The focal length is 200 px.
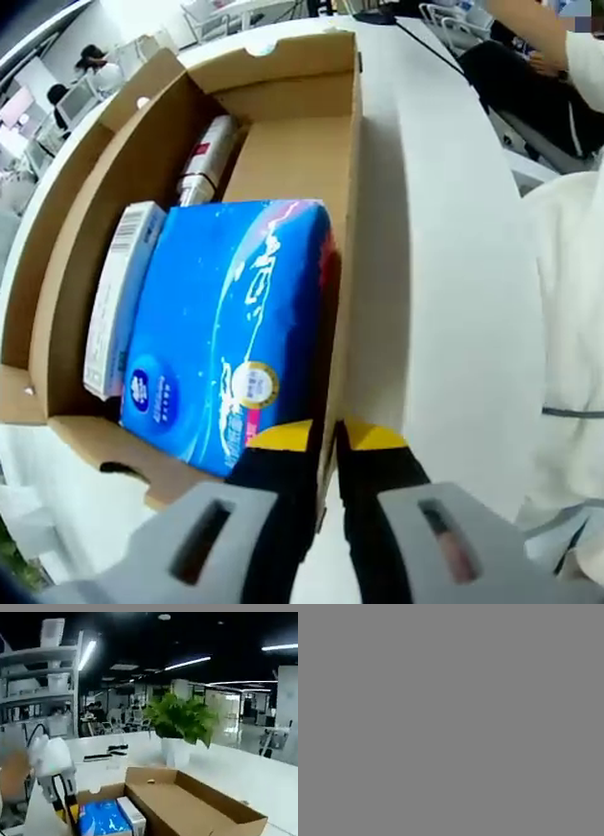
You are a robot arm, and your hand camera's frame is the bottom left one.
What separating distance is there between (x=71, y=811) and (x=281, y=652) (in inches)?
191.08

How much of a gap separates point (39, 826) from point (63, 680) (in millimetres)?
2231

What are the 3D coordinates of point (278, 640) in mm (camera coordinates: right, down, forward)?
(2266, -1729, 3002)

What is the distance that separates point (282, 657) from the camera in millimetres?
3895

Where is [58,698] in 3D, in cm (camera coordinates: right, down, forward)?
(-115.2, -36.3, 236.3)

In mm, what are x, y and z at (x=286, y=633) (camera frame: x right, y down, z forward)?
(2217, -1736, 2655)

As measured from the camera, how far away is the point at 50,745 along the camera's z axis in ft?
1.147

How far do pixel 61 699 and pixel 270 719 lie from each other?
15.687 ft

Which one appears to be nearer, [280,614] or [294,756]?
[294,756]

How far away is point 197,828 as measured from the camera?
0.952 ft

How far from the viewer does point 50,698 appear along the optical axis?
233.1 cm

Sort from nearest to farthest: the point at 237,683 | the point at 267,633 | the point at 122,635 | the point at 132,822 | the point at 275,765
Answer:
the point at 132,822 → the point at 275,765 → the point at 267,633 → the point at 122,635 → the point at 237,683

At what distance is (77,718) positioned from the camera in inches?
90.98

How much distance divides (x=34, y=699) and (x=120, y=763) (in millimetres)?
1864

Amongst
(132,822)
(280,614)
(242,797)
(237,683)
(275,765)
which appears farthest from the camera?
(237,683)

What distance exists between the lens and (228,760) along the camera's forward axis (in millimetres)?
972

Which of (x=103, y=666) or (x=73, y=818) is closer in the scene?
(x=73, y=818)

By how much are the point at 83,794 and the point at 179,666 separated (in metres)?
5.350

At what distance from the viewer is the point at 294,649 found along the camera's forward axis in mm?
3367

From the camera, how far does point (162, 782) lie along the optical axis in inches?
20.55

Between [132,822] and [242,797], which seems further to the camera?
[242,797]

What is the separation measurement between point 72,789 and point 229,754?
38.01 inches

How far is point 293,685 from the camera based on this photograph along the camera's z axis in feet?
13.698
